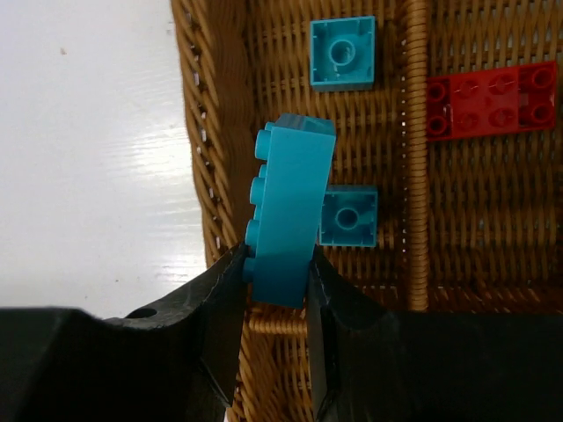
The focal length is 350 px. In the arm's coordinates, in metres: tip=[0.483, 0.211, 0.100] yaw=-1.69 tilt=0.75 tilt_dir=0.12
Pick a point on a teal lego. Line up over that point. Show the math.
Teal lego: pixel (290, 211)
Spot straight below the gripper: (276, 252)
Offset right in the image ≈ 0.014 m
Offset up in the image ≈ 0.024 m
Image right, in the arm's axes = (cos(yaw), sin(yaw)) = (cos(-1.69), sin(-1.69)) = (-0.119, -0.993)
Image up, in the arm's axes = (-sin(yaw), cos(yaw)) = (0.993, -0.119)
Move = offset right × image right + offset up × image up = 0.014 × (-0.119, -0.993) + 0.024 × (0.993, -0.119) = (0.022, -0.017) m
Goal = tip + move = (0.483, 0.211) + (0.022, -0.017) = (0.505, 0.194) m
Distance to move = √(0.022² + (-0.017)²) = 0.028 m
Lined up already (within 0.02 m)? 0.028 ≥ 0.02, so no
